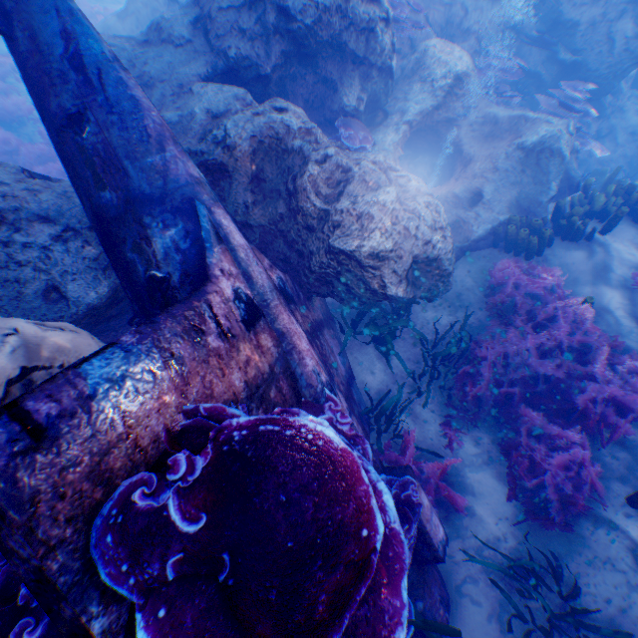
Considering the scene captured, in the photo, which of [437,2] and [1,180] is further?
[437,2]

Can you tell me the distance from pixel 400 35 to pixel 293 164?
20.7 ft

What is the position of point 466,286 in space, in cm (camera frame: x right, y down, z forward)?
(293, -65, 635)

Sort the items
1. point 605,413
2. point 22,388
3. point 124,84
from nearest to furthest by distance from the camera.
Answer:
point 22,388
point 124,84
point 605,413

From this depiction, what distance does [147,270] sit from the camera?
318 cm

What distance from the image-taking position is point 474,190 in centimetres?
671

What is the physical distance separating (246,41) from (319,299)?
4.45m

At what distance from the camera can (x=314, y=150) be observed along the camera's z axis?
4043 millimetres

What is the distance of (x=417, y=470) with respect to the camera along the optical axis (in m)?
4.67

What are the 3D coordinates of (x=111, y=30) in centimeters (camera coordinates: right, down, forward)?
(-641, -891, 984)

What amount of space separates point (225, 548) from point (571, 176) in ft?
31.3

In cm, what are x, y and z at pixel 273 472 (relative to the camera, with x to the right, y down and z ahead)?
(-22, 76, 158)

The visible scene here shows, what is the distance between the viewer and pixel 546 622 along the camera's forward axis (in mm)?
3611

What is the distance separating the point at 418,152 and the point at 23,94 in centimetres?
1482

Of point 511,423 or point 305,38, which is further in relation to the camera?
point 305,38

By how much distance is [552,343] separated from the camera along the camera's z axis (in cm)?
508

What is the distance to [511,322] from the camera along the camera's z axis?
5578 mm

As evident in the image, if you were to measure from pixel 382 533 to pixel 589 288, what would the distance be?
6397mm

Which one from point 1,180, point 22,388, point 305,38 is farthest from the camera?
point 305,38

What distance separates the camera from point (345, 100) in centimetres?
612

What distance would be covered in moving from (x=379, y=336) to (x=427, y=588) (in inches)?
134

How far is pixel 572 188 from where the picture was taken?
7371 mm

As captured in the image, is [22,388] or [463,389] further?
[463,389]
